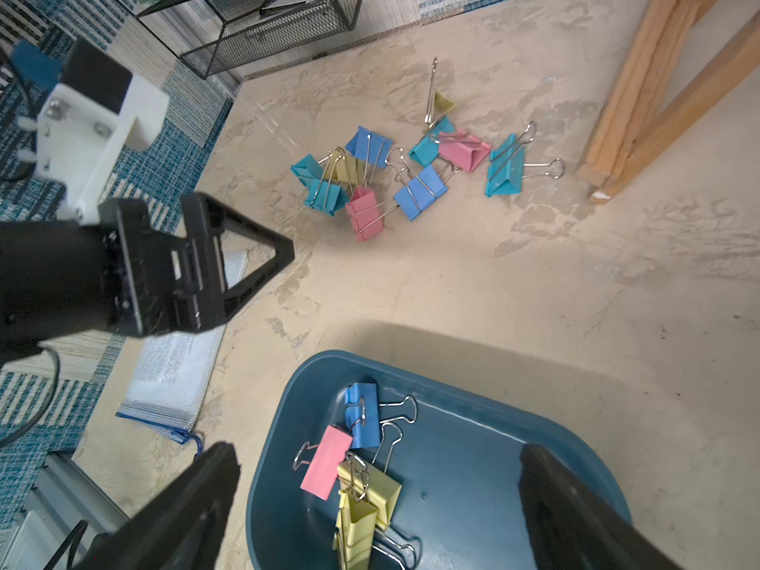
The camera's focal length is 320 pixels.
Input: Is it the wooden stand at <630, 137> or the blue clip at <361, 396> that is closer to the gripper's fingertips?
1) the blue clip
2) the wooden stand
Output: 1
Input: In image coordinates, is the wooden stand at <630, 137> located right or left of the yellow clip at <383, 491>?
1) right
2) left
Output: 1
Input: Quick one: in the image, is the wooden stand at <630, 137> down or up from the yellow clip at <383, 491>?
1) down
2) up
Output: 2
